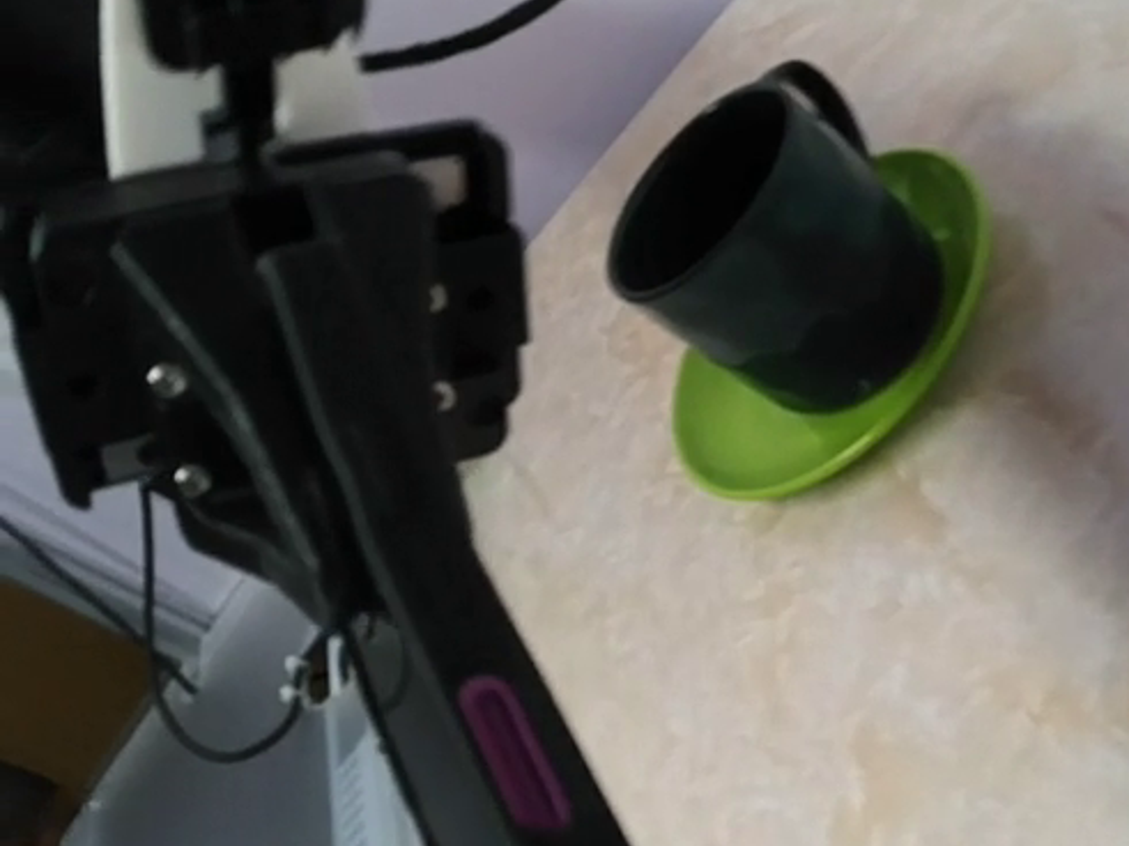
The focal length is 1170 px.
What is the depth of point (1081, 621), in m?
0.296
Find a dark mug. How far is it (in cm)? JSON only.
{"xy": [764, 242], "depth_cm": 34.8}
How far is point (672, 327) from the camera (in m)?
0.382
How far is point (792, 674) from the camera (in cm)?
36.7
